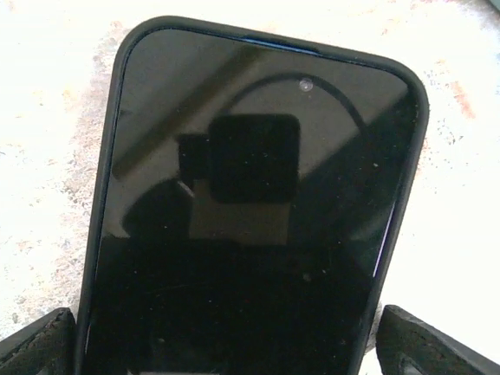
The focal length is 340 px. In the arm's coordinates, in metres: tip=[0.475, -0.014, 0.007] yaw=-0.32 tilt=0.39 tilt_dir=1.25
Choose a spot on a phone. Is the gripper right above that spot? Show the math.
Phone: pixel (240, 217)
Where the gripper would land: (226, 326)
Gap right in the image ≈ 0.004 m
Gap up in the image ≈ 0.032 m
Image right, in the arm's axes = (cos(yaw), sin(yaw)) = (cos(-0.32), sin(-0.32)) = (0.949, -0.315)
Image up, in the arm's axes = (-sin(yaw), cos(yaw)) = (0.315, 0.949)
Move = gap right × image right + gap up × image up = 0.004 × (0.949, -0.315) + 0.032 × (0.315, 0.949) = (0.014, 0.029) m
New position = tip + move = (0.475, -0.014) + (0.014, 0.029) = (0.489, 0.015) m
Distance to move = √(0.014² + 0.029²) = 0.032 m
Lined up (within 0.02 m)? 0.032 ≥ 0.02, so no
